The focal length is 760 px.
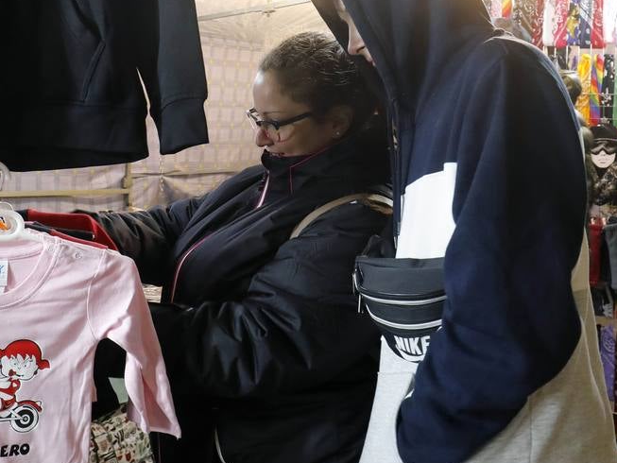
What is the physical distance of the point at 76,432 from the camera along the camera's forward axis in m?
1.14

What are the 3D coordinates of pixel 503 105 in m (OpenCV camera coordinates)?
(0.28, -0.19, 1.16)

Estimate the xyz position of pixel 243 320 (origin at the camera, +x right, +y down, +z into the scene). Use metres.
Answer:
(-0.12, 0.16, 1.36)

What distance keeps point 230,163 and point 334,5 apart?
3.68 m

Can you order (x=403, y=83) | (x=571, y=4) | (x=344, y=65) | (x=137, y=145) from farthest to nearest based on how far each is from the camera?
1. (x=571, y=4)
2. (x=344, y=65)
3. (x=403, y=83)
4. (x=137, y=145)

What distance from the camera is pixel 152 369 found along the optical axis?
119cm

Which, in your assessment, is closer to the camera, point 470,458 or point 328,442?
point 470,458

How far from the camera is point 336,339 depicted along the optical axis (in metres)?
1.41

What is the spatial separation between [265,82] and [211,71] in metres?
3.33

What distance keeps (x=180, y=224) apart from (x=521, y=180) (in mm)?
903

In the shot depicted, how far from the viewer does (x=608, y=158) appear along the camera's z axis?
4084 mm

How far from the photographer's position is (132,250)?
1.67 metres

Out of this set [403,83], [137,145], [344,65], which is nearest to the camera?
[137,145]

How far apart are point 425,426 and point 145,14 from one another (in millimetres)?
758

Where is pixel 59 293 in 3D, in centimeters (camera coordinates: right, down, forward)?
(-37, 9, 111)

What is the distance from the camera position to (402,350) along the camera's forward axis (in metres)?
1.30

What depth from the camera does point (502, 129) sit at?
115 cm

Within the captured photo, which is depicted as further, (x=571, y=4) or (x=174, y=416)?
(x=571, y=4)

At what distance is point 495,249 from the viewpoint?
1132mm

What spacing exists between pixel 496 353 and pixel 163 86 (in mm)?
617

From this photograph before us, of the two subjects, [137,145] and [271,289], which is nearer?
[137,145]

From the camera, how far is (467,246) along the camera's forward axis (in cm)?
114

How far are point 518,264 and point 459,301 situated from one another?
98 millimetres
